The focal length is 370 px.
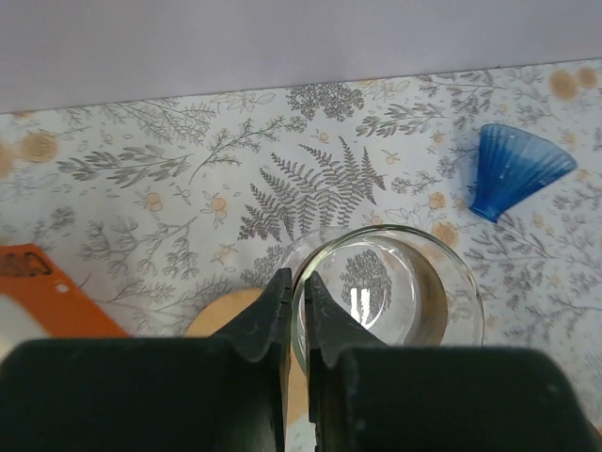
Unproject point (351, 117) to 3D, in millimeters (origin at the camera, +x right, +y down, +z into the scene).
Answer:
(51, -116, 379)

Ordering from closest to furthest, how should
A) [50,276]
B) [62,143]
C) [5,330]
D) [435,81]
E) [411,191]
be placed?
1. [5,330]
2. [50,276]
3. [62,143]
4. [411,191]
5. [435,81]

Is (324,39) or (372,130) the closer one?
(324,39)

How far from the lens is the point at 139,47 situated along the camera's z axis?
0.883 ft

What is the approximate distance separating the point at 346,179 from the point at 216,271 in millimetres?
155

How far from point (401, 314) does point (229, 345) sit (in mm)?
176

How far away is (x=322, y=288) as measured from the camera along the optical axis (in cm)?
11.7

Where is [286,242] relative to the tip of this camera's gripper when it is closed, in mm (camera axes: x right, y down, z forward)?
(-13, -7, 198)

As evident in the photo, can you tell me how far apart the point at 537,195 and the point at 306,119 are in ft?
0.909

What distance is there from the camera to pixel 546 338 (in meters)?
0.390

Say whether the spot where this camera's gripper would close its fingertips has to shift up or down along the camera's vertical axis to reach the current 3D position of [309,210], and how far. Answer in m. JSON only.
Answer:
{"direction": "up", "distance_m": 0.038}

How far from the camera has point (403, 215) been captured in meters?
0.376

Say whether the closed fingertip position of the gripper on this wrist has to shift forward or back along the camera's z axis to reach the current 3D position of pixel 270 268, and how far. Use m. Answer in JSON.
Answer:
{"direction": "forward", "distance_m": 0.192}

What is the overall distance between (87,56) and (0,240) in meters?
0.166

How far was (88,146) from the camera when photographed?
0.323 m

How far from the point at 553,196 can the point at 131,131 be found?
456 mm

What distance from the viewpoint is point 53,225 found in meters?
0.309

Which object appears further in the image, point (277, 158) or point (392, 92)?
point (392, 92)

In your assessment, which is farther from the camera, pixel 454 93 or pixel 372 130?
pixel 454 93

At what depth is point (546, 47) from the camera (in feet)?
1.331

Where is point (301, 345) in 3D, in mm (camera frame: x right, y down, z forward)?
(0, 35, 111)

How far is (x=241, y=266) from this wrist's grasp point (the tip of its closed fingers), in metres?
0.195

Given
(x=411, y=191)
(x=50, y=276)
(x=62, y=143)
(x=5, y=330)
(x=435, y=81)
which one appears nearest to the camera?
(x=5, y=330)

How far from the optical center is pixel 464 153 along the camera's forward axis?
0.401 m

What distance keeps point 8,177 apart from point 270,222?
0.738ft

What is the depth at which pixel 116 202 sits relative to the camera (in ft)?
1.054

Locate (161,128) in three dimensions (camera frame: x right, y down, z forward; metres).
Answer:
(-0.131, -0.093, 0.338)
